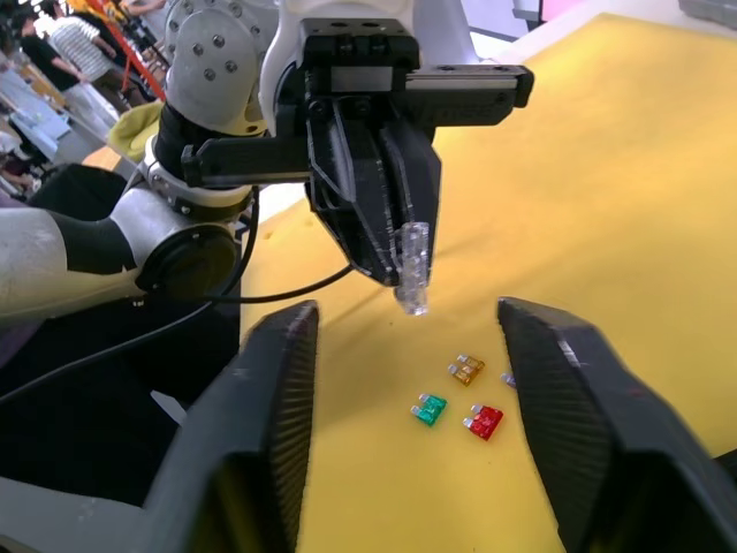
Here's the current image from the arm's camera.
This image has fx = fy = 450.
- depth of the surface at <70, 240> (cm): 26.4
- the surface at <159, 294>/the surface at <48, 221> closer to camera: surface at <48, 221>
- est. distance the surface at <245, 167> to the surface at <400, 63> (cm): 6.0
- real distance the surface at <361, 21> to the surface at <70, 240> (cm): 21.7
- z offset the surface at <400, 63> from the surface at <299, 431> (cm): 7.1
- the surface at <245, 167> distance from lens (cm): 14.9
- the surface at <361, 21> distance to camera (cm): 14.9
